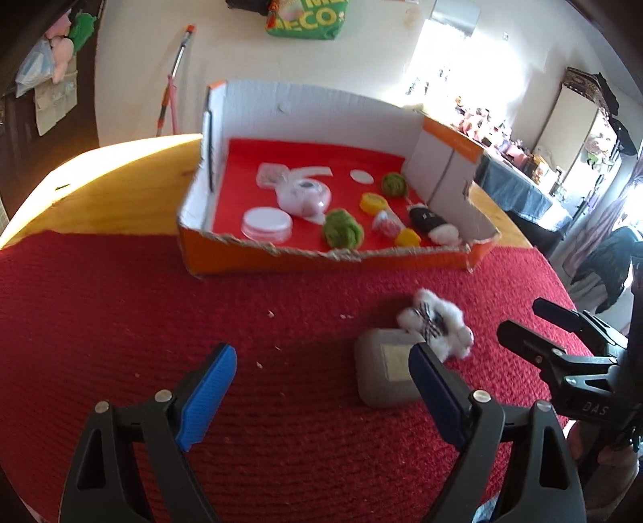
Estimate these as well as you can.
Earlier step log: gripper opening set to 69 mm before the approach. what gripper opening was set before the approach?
69 mm

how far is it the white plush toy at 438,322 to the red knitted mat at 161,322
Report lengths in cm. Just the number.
19.0

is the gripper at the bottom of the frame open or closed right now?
open

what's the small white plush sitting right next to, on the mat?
a small grey case

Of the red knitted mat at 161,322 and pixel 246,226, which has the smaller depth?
red knitted mat at 161,322

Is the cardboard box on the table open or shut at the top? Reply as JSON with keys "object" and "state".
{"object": "cardboard box", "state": "open"}

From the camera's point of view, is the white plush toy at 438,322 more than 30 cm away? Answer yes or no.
no

